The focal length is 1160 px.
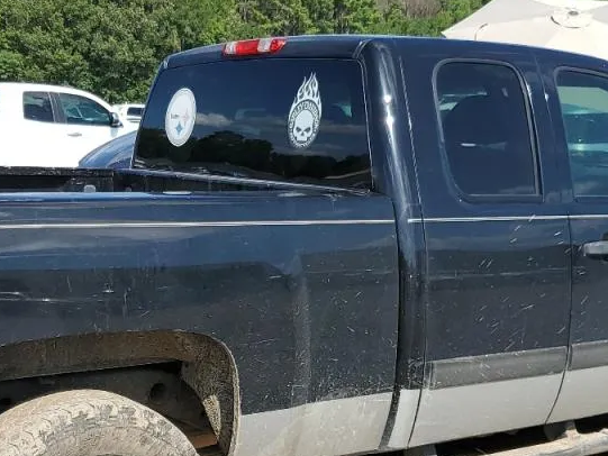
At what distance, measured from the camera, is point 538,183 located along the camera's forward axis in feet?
14.9

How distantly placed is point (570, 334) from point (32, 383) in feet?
6.92

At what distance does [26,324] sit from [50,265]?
0.59 ft

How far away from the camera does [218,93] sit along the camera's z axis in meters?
5.00

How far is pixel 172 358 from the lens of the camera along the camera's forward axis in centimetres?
377

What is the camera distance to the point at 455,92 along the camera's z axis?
4466 mm

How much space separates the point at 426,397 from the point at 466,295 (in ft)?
1.29

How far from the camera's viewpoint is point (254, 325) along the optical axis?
3699 millimetres

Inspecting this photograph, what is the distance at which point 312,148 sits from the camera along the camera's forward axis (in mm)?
4452

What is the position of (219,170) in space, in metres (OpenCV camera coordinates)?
(-0.35, -0.24, 4.90)

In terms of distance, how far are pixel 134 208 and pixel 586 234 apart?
1953 millimetres

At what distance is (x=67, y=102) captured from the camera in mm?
18091

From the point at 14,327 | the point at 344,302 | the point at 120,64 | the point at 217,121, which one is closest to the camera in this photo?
the point at 14,327

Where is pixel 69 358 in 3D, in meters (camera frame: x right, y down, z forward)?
(-0.73, 0.40, 3.56)

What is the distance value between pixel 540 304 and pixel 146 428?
1.69 meters

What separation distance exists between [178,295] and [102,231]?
1.02ft

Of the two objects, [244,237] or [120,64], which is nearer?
[244,237]

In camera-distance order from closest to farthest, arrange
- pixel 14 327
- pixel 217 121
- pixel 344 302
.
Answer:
pixel 14 327 → pixel 344 302 → pixel 217 121

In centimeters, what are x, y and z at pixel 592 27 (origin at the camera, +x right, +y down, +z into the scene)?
(399, -275, 1665)

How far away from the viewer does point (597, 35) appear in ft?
54.7

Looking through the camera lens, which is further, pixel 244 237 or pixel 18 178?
pixel 18 178

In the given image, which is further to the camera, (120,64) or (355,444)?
(120,64)

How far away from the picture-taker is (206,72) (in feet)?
16.7
